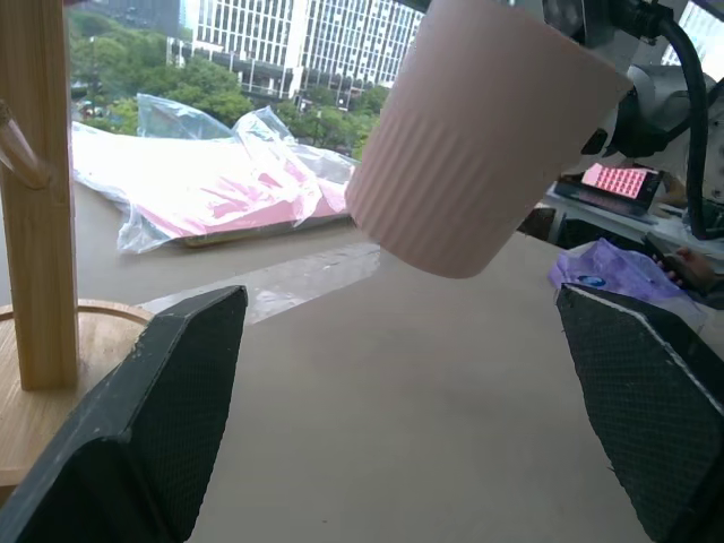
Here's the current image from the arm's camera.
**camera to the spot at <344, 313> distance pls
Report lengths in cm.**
About 36.3 cm.

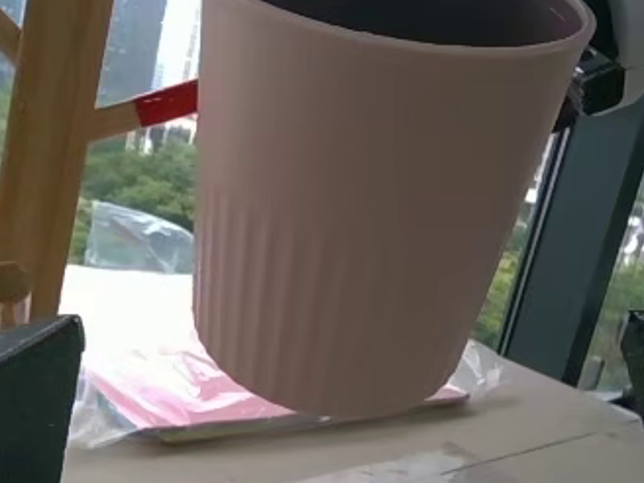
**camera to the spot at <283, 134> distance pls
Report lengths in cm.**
About 15.6 cm.

